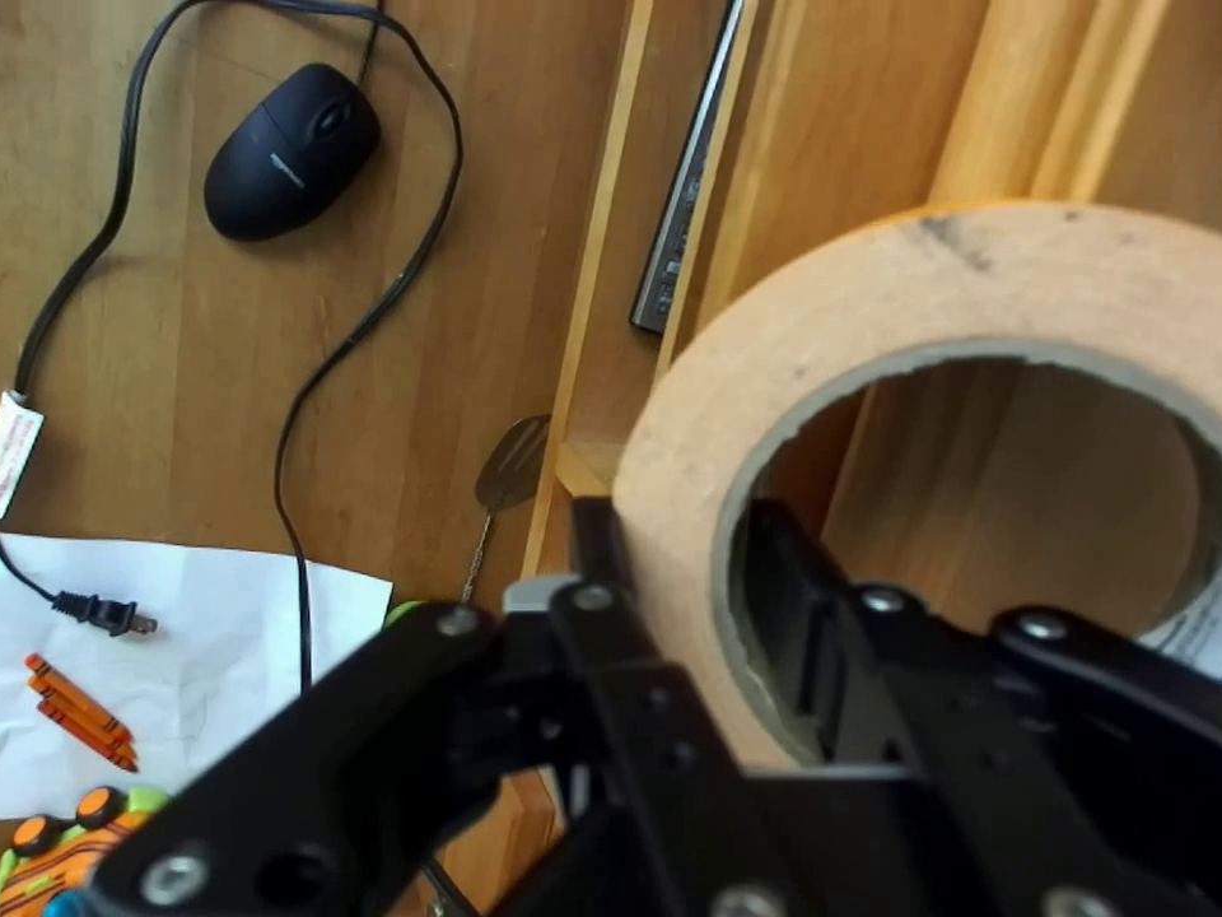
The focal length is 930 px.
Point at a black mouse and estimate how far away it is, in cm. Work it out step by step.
Position in the image: (295, 150)
Endpoints: (218, 231), (358, 90)
Span in the image = sqrt((358 - 218)^2 + (231 - 90)^2) = 199 px
Physical span ≈ 10.7 cm
Distance from the camera = focal length * physical span / span in the image = 930 * 10.7 / 199 = 50.0 cm
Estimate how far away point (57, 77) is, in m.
0.468
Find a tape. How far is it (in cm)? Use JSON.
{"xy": [1116, 294], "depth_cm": 12.6}
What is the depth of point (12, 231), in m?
0.488
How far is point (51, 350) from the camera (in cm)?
51.7
